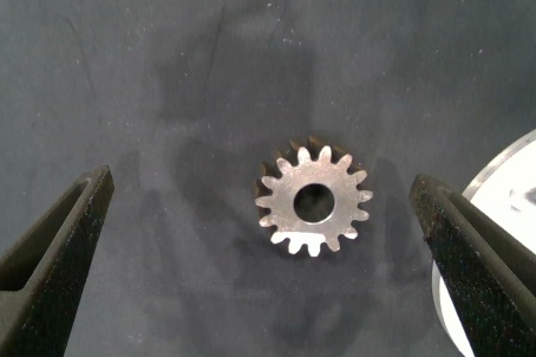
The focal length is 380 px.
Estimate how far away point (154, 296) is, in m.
0.179
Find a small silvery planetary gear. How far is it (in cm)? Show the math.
Pixel: (309, 195)
Endpoints: (271, 234), (351, 165)
Apparent span = √((351 - 271)² + (234 - 165)²) = 106 px
True span ≈ 3.8 cm
Distance from the camera = focal length · true span / apparent span = 380 · 3.8 / 106 = 13.6 cm
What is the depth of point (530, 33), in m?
0.145
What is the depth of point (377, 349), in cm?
18.9
